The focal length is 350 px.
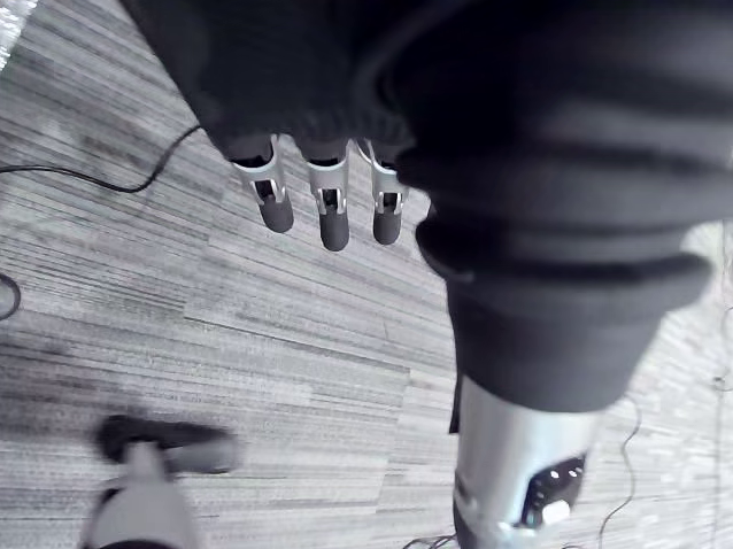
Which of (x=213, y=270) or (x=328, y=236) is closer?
(x=328, y=236)

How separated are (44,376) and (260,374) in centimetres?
29.4

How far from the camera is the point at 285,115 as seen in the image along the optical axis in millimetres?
90

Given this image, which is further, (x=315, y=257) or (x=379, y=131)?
(x=315, y=257)

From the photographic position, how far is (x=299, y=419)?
2.237ft

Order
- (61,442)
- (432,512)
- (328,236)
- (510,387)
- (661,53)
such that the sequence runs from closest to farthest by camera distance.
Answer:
(661,53) < (510,387) < (328,236) < (61,442) < (432,512)

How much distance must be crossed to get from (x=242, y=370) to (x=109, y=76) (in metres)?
0.49

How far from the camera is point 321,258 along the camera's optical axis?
2.276ft

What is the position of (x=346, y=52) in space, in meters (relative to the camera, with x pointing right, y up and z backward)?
(-0.004, 0.043, -0.069)

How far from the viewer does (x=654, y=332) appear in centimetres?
8.0

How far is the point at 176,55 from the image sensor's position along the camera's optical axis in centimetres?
8.0

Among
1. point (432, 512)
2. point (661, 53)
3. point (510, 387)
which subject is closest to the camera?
point (661, 53)

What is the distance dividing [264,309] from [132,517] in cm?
35.7

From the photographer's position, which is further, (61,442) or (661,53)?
(61,442)

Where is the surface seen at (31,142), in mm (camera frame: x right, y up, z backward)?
(-441, 173, -478)

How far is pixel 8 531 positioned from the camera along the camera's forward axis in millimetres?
465

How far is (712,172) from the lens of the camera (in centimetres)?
5.3

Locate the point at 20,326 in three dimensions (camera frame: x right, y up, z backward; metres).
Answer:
(-0.460, -0.070, -0.475)

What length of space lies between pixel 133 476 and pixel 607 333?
0.52 m

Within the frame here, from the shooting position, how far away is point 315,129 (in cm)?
9.5

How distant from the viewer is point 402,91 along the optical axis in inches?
2.73

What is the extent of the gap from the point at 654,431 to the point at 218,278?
1847mm

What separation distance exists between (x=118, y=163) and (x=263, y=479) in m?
0.58
